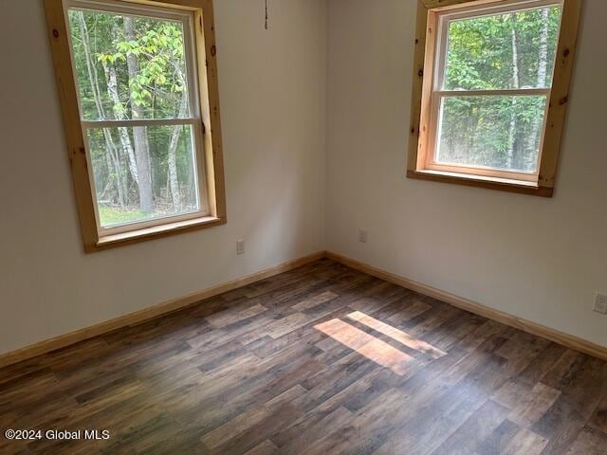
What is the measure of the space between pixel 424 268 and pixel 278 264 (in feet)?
4.18

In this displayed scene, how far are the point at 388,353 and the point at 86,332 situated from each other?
1.95 meters

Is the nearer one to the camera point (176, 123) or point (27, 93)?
point (27, 93)

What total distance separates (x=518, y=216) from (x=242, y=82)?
2.16 meters

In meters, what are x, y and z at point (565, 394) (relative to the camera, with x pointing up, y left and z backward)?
(-0.88, -1.37, -2.13)

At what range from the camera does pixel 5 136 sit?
2186 millimetres

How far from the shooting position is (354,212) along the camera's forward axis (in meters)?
3.72

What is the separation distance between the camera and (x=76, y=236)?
99.2 inches

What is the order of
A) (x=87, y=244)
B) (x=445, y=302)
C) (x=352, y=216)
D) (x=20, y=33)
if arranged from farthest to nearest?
(x=352, y=216)
(x=445, y=302)
(x=87, y=244)
(x=20, y=33)

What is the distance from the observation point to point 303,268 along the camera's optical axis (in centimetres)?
383

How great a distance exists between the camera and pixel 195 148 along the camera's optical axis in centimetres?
302

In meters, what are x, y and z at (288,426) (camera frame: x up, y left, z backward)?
(-0.94, 0.07, -1.94)

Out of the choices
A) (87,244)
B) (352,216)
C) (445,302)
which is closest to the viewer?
(87,244)

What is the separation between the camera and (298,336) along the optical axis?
106 inches

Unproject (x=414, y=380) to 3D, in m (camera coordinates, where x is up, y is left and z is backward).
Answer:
(-0.85, -0.62, -2.26)

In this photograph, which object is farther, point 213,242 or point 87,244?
point 213,242

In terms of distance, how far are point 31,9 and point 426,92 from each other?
2478mm

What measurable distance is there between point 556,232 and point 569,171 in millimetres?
380

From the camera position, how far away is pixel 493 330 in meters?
2.75

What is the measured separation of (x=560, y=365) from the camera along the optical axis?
2375 millimetres

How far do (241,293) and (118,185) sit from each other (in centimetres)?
126

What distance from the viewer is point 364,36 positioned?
326 cm
